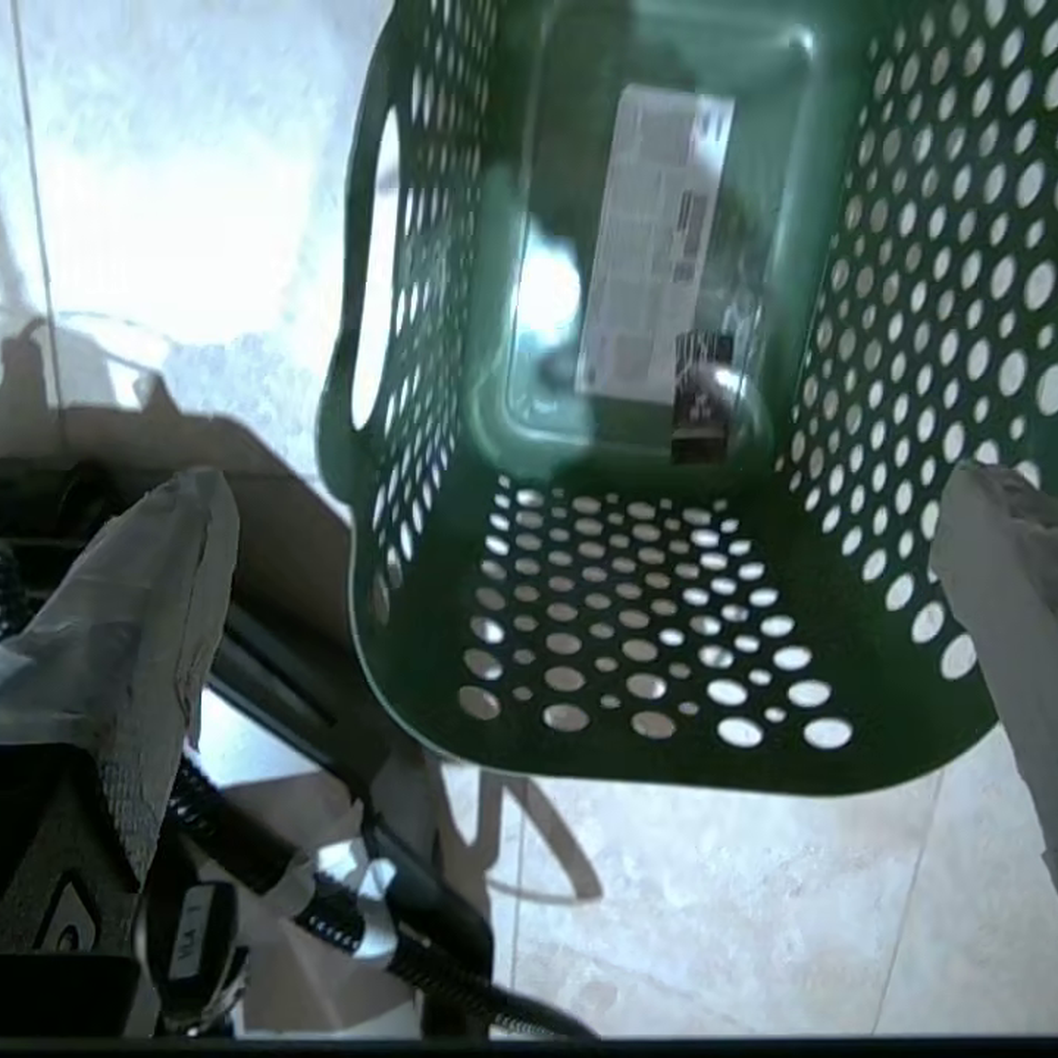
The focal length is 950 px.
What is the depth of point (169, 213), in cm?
60.8
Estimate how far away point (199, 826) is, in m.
0.463
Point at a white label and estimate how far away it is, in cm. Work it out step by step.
Position in the image: (673, 122)
Endpoints: (624, 399), (679, 92)
Size in pixels = sqrt((679 - 624)**2 + (399 - 92)**2) = 312 px
True size ~ 19.4 cm
Distance = focal length * true size / size in pixels = 950 * 19.4 / 312 = 59.1 cm
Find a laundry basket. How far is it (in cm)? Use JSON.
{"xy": [850, 188], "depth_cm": 57.2}
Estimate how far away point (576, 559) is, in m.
0.565
